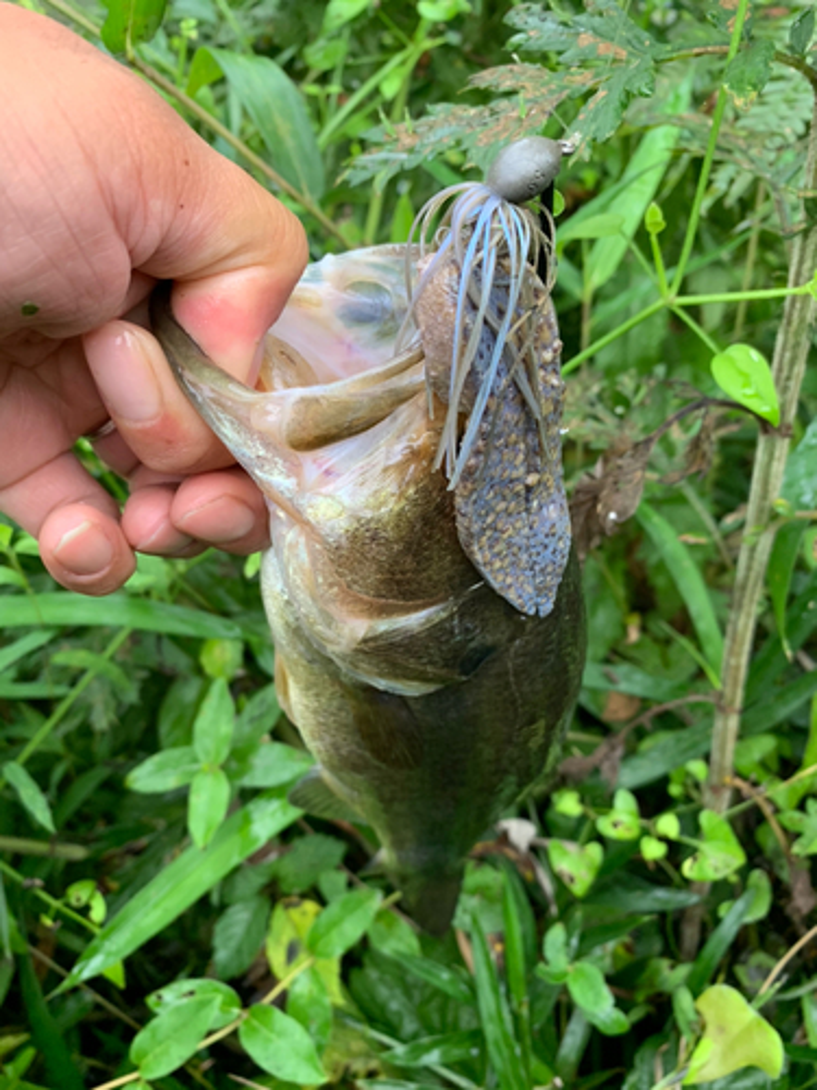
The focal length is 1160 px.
how far is it the blade of grass @ [184, 883] to the fish @ [415, 530]
Answer in centimeters. Don't use digits.
Answer: nineteen centimetres
camera to the blade of grass @ [184, 883] longer than camera to the fishing lure? Reply YES or NO.
Answer: YES
What depth would a depth sensor at the camera report for the fish? Answer in centimeters. Don't use digits.
Answer: twenty-five centimetres
Could you estimate how far the surface at [242, 526] is from the camera? Answer in centimeters. Don't use digits.
Answer: thirty centimetres
